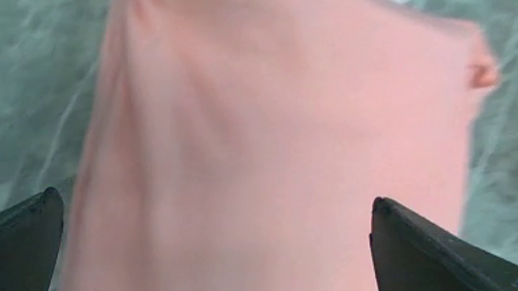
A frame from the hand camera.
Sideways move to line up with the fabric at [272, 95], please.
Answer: I'd say 0.9 inches right.
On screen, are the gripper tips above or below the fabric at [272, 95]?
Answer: The gripper tips appear below the fabric at [272, 95] in the picture.
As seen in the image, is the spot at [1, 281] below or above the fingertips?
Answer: In the image, the spot at [1, 281] is below the fingertips.
